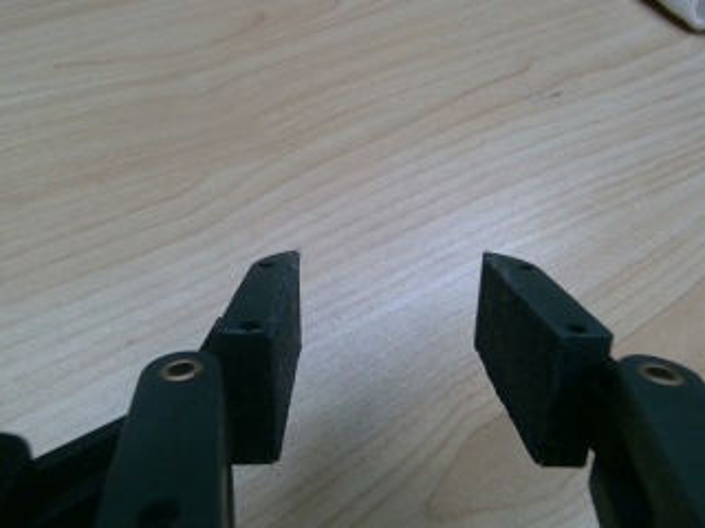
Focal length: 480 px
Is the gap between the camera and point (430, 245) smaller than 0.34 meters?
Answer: yes
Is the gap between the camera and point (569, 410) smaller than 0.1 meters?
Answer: yes
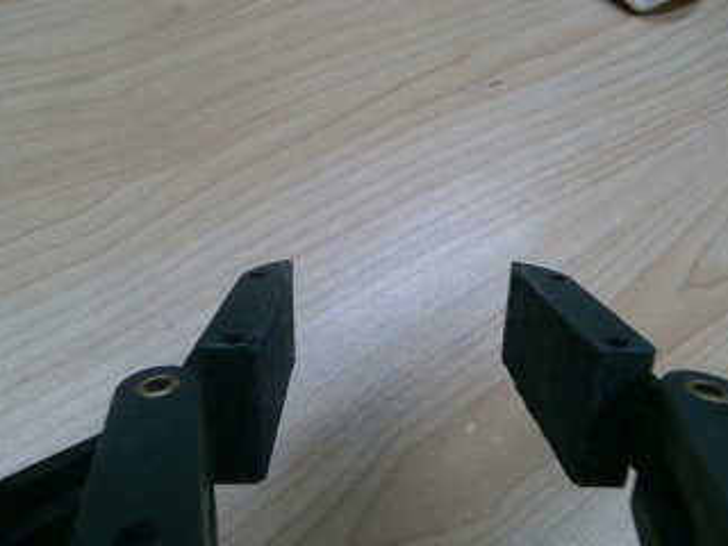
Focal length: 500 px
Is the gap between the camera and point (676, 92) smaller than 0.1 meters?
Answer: no
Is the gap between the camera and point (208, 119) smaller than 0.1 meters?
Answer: no
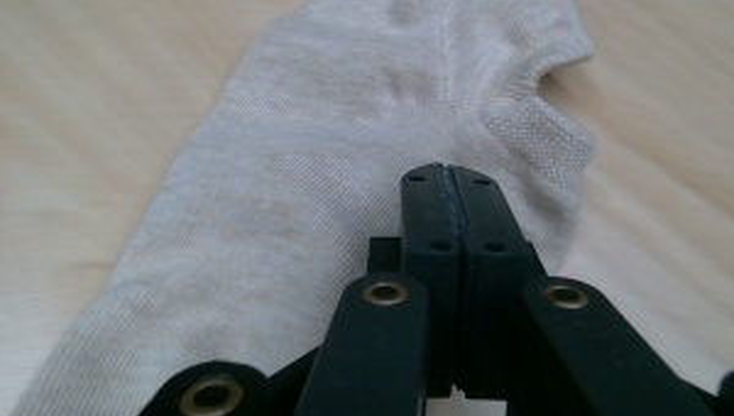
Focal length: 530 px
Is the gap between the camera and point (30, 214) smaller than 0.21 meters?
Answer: yes
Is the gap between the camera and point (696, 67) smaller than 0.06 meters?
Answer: no
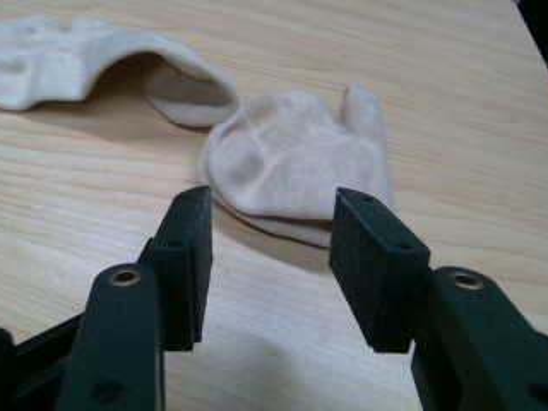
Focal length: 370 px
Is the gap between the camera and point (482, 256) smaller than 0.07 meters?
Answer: no
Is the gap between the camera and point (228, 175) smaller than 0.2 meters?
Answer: yes
